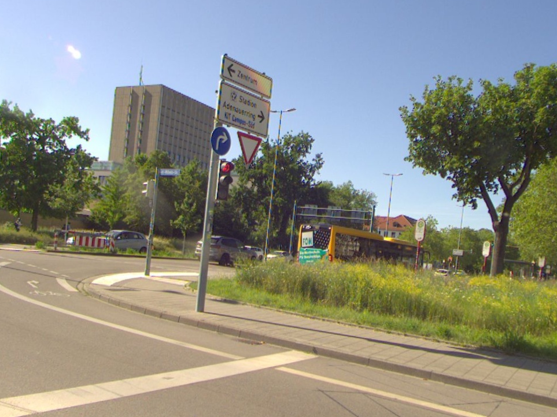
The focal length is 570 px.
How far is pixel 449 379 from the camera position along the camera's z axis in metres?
8.42

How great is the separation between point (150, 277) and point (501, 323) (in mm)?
10938

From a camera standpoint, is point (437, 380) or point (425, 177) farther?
point (425, 177)

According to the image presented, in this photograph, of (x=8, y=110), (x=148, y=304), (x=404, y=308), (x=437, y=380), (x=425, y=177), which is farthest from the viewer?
(x=8, y=110)

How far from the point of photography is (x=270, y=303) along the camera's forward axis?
13905 millimetres

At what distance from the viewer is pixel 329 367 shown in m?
8.48

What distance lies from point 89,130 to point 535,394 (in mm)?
53646

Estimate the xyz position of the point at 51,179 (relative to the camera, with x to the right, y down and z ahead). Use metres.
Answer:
(-20.09, -2.37, 50.29)

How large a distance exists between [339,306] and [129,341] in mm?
7125

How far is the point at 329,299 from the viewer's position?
14586mm

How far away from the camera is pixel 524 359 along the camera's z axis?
10.5 metres

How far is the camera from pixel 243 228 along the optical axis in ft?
259

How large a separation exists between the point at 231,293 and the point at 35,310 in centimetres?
545

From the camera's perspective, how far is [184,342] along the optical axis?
9.03 meters

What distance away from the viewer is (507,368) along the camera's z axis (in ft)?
31.1

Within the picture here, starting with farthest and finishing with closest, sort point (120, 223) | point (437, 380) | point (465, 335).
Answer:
point (120, 223) > point (465, 335) > point (437, 380)

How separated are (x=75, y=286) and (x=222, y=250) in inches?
790

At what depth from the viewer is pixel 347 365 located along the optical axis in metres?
8.80

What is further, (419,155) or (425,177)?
(425,177)

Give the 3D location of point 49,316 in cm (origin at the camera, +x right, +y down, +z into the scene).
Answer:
(-408, 185, 996)

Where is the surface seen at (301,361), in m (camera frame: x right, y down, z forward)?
(0.36, 2.29, 8.69)

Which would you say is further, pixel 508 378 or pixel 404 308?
pixel 404 308

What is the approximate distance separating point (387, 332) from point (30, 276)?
33.3 ft
